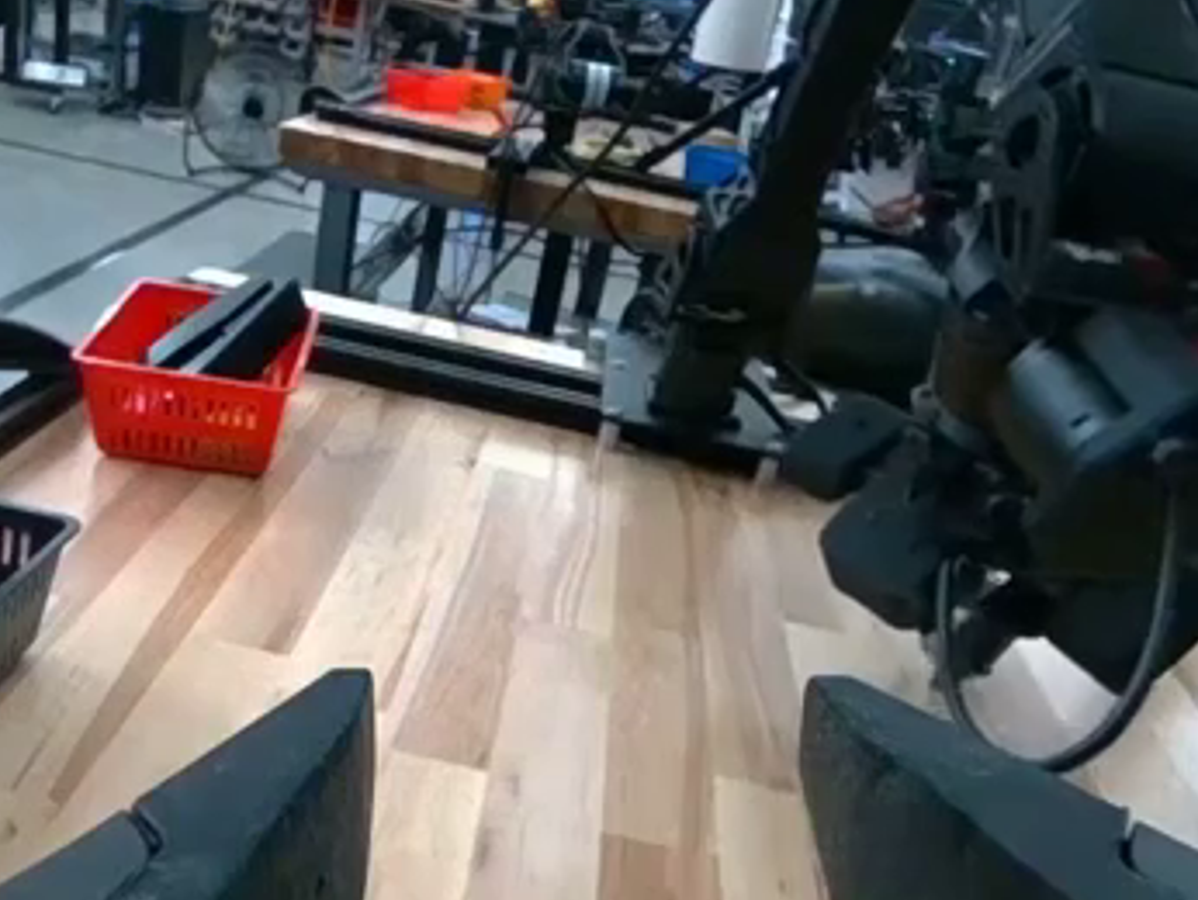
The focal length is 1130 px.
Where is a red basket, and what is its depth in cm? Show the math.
Position in the image: (188, 420)
Endpoints: (73, 358), (289, 390)
Size in pixels = √((289 - 73)² + (390 - 358)²) = 218 px
Real size ≈ 11.1 cm
Depth = focal length × real size / size in pixels = 1130 × 11.1 / 218 = 57.5 cm
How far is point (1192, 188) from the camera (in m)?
0.37
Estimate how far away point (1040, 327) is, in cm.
39.1
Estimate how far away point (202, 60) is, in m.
4.97
